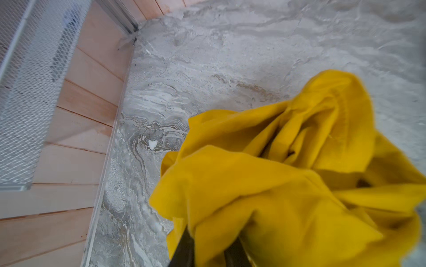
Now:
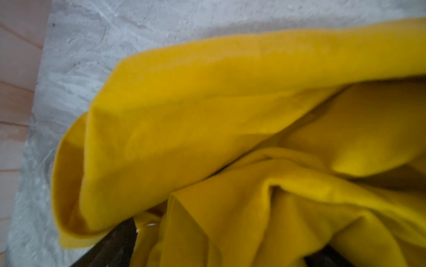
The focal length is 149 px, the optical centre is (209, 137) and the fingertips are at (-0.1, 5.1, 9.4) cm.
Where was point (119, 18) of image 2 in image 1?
[174, 59]
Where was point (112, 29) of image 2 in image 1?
[171, 64]
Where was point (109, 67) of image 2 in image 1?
[170, 85]
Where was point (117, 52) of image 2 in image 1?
[174, 76]
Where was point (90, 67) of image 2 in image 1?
[158, 85]
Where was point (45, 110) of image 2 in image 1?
[130, 111]
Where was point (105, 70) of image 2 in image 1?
[168, 86]
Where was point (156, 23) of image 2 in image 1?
[196, 60]
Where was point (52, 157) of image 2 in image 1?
[135, 137]
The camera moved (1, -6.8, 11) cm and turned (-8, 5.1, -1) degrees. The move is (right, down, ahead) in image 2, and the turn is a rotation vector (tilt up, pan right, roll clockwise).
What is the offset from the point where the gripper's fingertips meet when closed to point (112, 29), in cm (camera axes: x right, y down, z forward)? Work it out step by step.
In image 1: (171, 64)
Lens distortion: small
Corrected for the turn = (171, 64) rotated by (8, -5.1, 1) degrees = (154, 33)
Parallax in x = 154 - 112 = 42 px
Pixels from centre = 154 - 209 = -55 px
Depth = (focal length × move right - pixels from centre × move ahead) / parallax = (149 × 1 - (-55) × 11) / 42 = (149 - (-605)) / 42 = 754 / 42 = 18.0 cm
Right of the camera ≈ -11.7 cm
Down from the camera ≈ -12.2 cm
From the fingertips = (right, down, depth) - fingertips = (-11.7, -12.2, 18.0) - (-0.1, 5.1, 9.4) = (-11.6, -17.3, 8.6) cm
Between the fingers? no
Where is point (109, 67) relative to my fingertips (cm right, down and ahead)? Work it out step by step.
In image 1: (170, 85)
Lens distortion: small
Corrected for the turn = (170, 85) rotated by (8, -5.1, 1) degrees = (154, 57)
Parallax in x = 154 - 109 = 45 px
Pixels from centre = 154 - 209 = -55 px
Depth = (focal length × move right - pixels from centre × move ahead) / parallax = (149 × 1 - (-55) × 11) / 45 = (149 - (-605)) / 45 = 754 / 45 = 16.8 cm
Right of the camera ≈ -11.2 cm
Down from the camera ≈ -7.4 cm
From the fingertips = (right, down, depth) - fingertips = (-11.2, -7.4, 16.8) - (-0.1, 5.1, 9.4) = (-11.1, -12.5, 7.4) cm
Between the fingers? no
